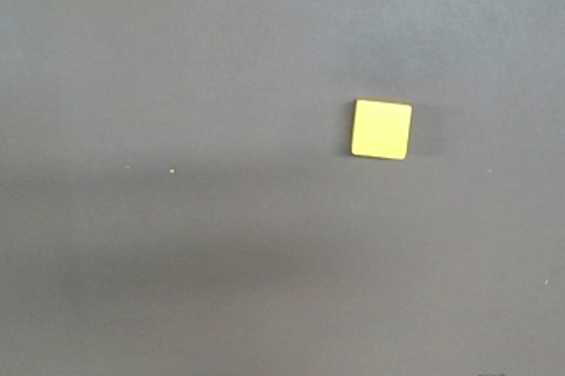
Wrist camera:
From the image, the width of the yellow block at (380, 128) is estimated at 52 mm.
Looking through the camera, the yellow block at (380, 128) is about 574 mm away.
